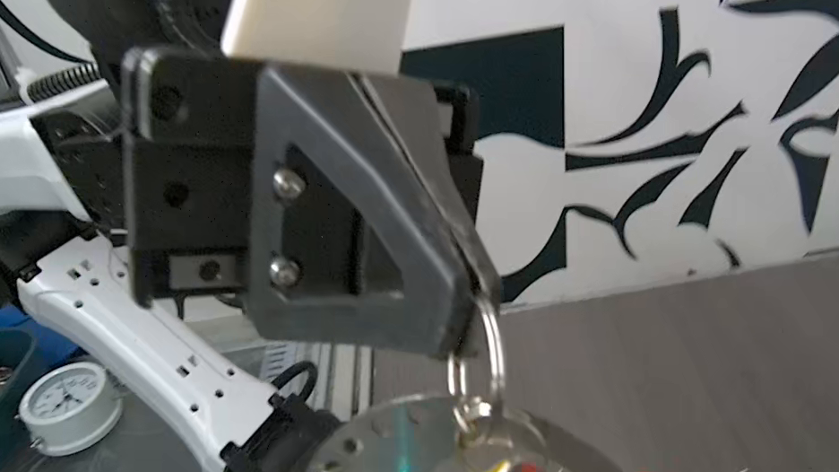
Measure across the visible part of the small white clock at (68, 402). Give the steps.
Real size ≈ 9.1 cm
Edge pixels: (52, 370), (90, 446)
Apparent size = √((90 − 52)² + (446 − 370)²) = 85 px
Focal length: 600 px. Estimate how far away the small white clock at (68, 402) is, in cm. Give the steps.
Depth = focal length × real size ÷ apparent size = 600 × 9.1 ÷ 85 = 64.2 cm
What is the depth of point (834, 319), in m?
0.657
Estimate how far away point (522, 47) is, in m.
0.631
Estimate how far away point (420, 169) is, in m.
0.130
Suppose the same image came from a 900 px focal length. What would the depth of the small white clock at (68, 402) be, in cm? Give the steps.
Depth = focal length × real size ÷ apparent size = 900 × 9.1 ÷ 85 = 96.4 cm
